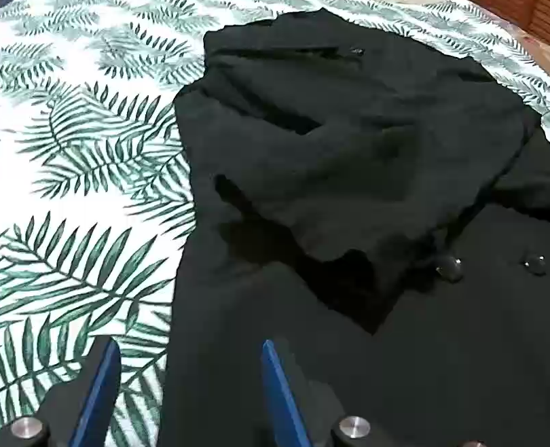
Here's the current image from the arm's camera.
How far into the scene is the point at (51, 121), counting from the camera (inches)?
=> 13.3 inches.
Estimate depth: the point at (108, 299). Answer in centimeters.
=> 19.9 centimeters.
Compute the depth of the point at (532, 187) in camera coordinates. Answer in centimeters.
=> 31.9 centimeters.
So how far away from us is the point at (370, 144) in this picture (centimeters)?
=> 27.1 centimeters.
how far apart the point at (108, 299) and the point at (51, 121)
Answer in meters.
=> 0.226 meters.
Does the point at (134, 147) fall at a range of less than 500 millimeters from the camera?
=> Yes.
